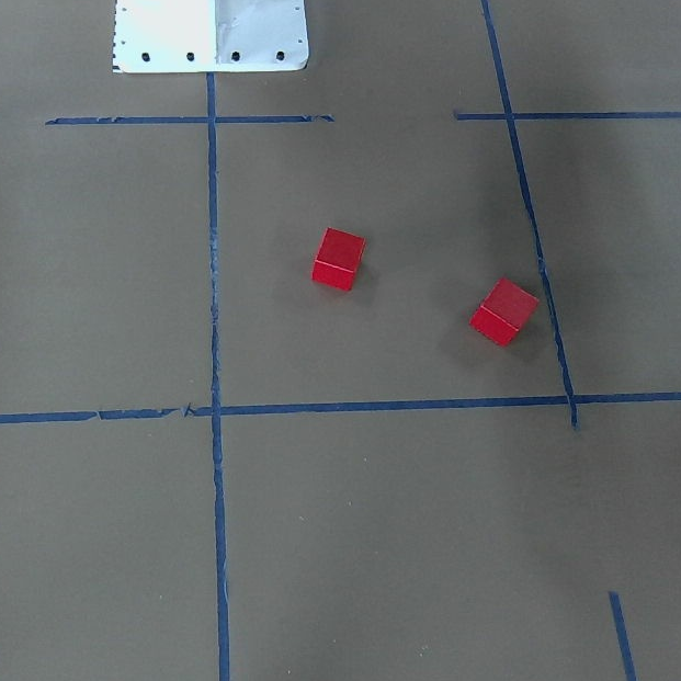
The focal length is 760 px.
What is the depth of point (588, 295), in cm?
91.9
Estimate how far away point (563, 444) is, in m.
0.840
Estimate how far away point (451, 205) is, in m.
0.960
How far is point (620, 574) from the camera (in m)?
0.782
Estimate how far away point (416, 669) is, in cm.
73.9
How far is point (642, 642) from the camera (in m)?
0.757
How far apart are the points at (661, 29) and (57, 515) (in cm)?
106.0
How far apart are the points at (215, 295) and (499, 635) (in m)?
0.472
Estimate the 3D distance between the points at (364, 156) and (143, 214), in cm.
29.6
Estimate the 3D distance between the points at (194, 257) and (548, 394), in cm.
44.0
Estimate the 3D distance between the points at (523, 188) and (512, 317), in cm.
22.1
